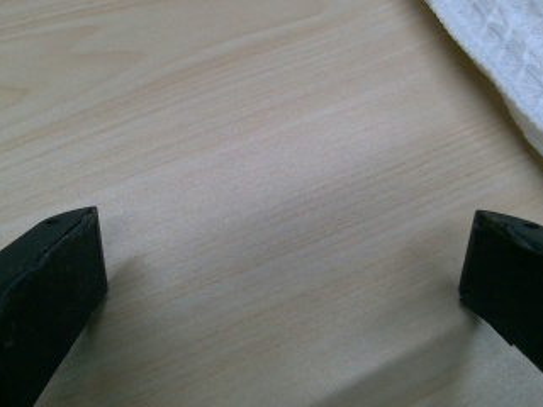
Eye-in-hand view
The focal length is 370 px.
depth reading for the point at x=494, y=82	141 millimeters
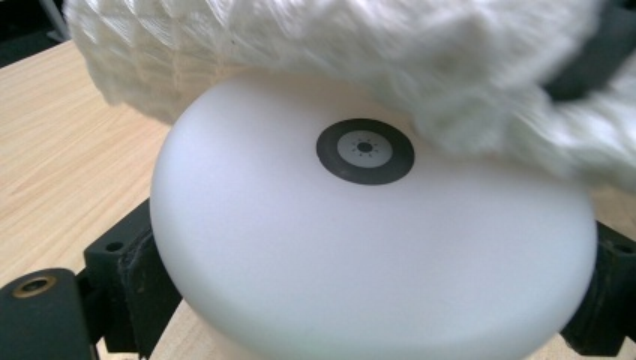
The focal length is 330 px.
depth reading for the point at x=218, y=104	69 millimeters
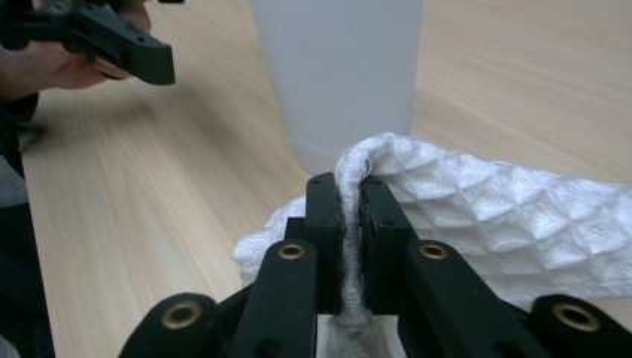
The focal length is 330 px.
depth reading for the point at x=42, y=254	203 millimeters
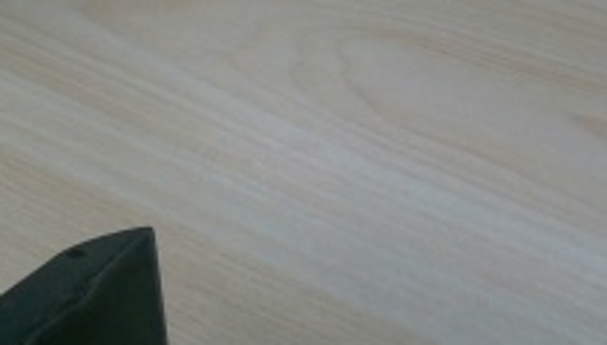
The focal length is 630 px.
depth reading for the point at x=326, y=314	131 millimeters
